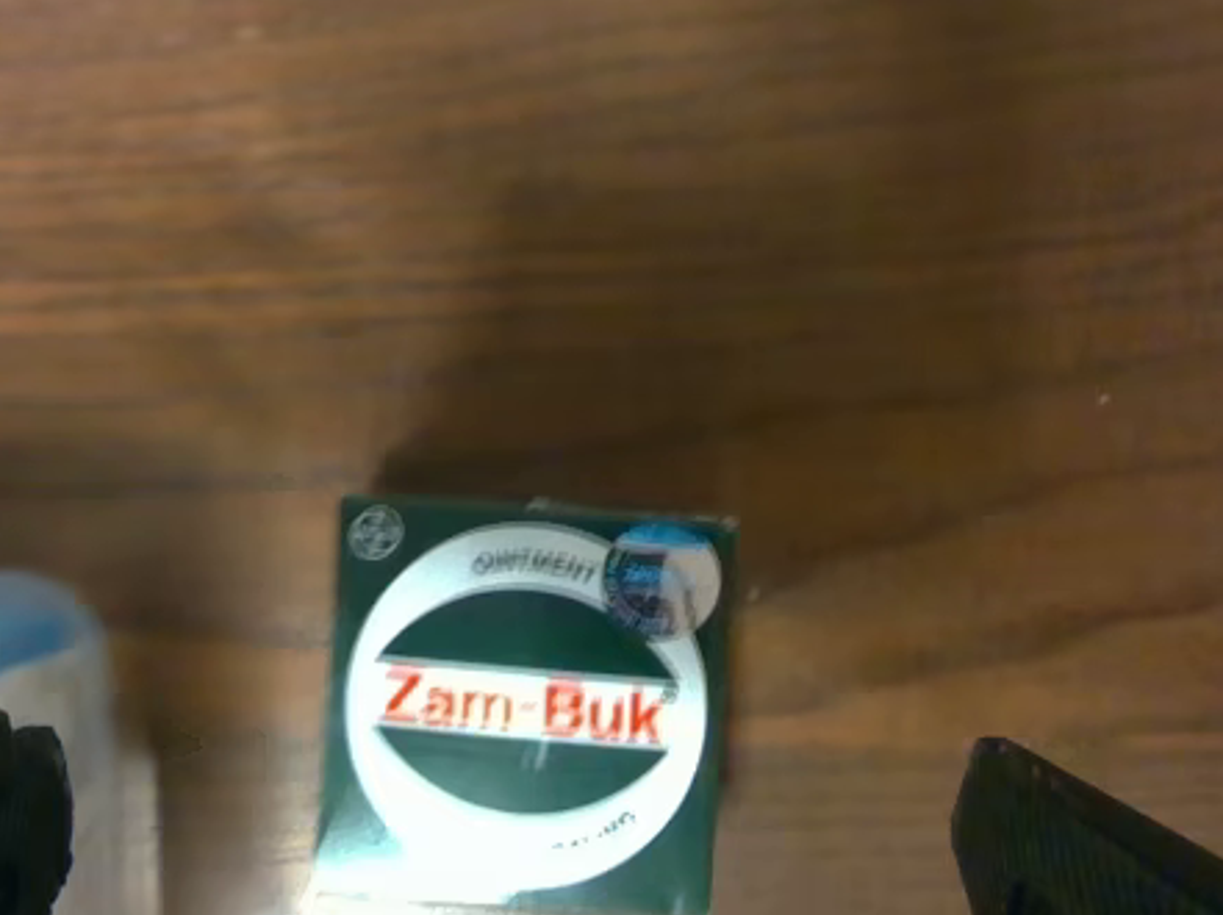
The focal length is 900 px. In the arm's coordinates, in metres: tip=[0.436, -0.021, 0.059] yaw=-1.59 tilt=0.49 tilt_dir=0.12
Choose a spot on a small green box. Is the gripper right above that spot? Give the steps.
Small green box: at (528, 677)
Where the gripper would land: (531, 719)
Offset right in the image ≈ 0.000 m
Offset up in the image ≈ 0.006 m
Image right, in the arm's axes = (cos(yaw), sin(yaw)) = (cos(-1.59), sin(-1.59)) = (-0.019, -1.000)
Image up, in the arm's axes = (-sin(yaw), cos(yaw)) = (1.000, -0.019)
Move = offset right × image right + offset up × image up = 0.000 × (-0.019, -1.000) + 0.006 × (1.000, -0.019) = (0.006, 0.000) m
Goal = tip + move = (0.436, -0.021) + (0.006, 0.000) = (0.442, -0.021) m
Distance to move = √(0.006² + 0.000²) = 0.006 m
Lined up (within 0.02 m)? 0.006 < 0.02, so yes
